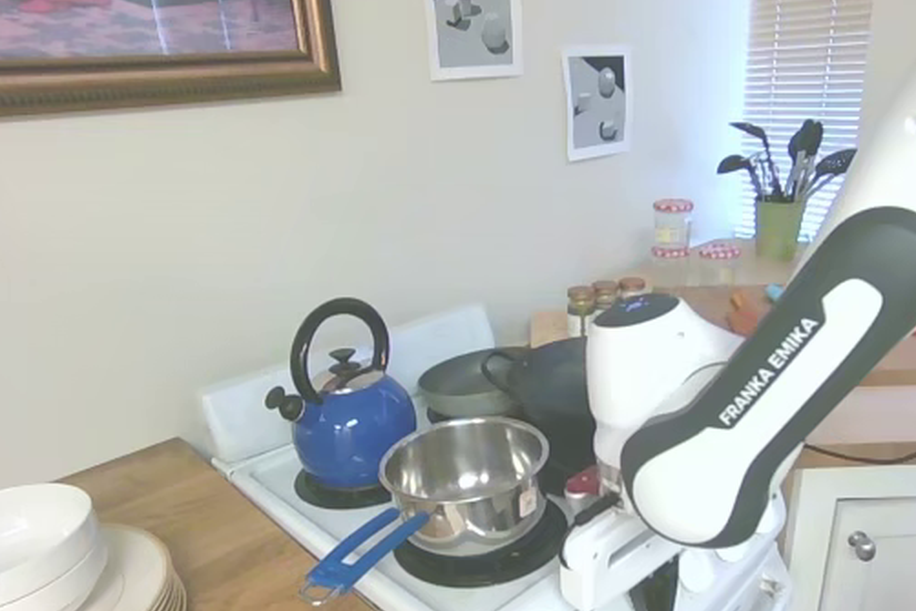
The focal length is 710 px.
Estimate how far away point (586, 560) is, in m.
0.586
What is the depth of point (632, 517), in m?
0.608
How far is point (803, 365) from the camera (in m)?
0.390
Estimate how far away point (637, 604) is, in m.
0.691
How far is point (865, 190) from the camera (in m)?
0.369
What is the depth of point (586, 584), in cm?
59.4
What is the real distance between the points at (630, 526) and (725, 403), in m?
0.219
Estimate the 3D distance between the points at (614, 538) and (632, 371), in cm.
15.2
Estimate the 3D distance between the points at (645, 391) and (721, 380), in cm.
12.6
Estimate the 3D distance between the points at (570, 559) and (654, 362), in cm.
18.3
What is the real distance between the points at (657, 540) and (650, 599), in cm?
7.0
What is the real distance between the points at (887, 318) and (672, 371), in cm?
19.3
